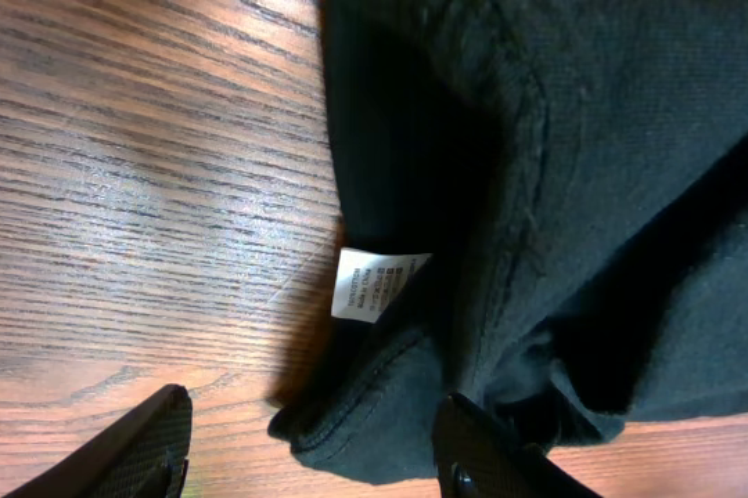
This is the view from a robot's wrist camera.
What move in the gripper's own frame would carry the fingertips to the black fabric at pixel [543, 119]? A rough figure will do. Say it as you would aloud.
forty-eight millimetres right, fifty-six millimetres up, twenty-five millimetres forward
